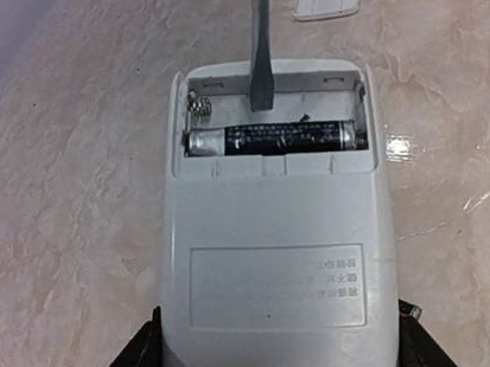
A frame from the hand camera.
To be in line with the battery seen at 269,139, the fingertips should slide 0.2 cm to the left.
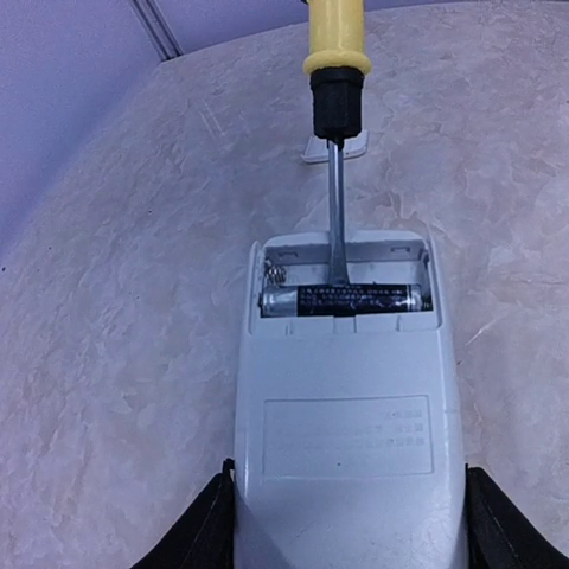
To be in line with the battery seen at 308,299, the fingertips should slide 1.0 cm to the left.
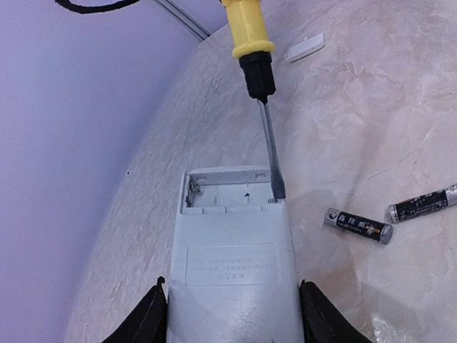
To be in line with the yellow-handled screwdriver seen at 254,48, the fingertips should slide 0.9 cm to the right.
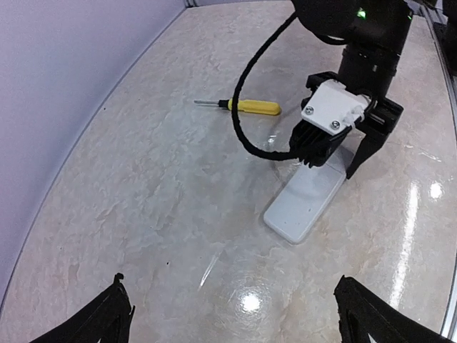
To be in line with the yellow-handled screwdriver seen at 250,106, the fingertips should slide 3.2 cm to the right.
